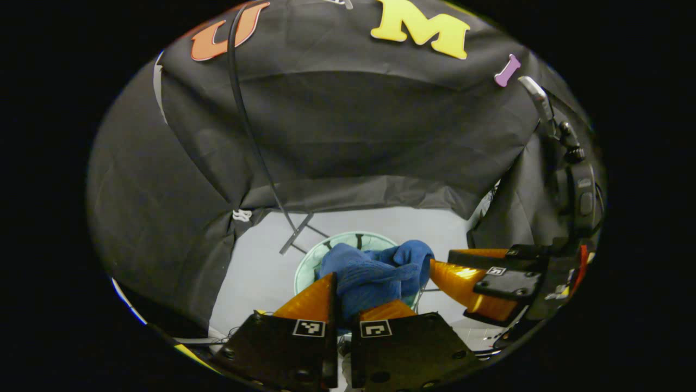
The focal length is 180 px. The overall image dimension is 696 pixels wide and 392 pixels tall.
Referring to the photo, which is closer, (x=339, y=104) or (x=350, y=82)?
(x=350, y=82)

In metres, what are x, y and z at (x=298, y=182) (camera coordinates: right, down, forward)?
(-0.242, -0.092, 0.830)

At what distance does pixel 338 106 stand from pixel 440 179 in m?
0.71

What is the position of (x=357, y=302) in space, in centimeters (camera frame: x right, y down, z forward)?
(0.7, 7.9, 9.8)

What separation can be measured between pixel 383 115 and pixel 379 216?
64.9 centimetres

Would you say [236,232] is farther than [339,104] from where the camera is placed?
Yes

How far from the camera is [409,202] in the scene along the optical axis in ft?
3.31

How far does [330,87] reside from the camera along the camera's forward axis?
0.45 m

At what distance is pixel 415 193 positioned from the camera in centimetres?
97.7

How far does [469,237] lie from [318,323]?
121.7 centimetres

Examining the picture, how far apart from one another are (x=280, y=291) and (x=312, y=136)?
0.82 meters

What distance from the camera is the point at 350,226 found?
961 millimetres

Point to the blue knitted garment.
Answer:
(374, 269)

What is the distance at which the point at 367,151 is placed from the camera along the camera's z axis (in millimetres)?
708

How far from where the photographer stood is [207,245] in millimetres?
722

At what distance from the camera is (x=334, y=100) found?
1.616 ft

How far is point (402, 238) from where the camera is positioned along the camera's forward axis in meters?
0.93

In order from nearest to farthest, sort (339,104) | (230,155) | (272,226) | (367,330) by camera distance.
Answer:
(367,330) < (339,104) < (230,155) < (272,226)
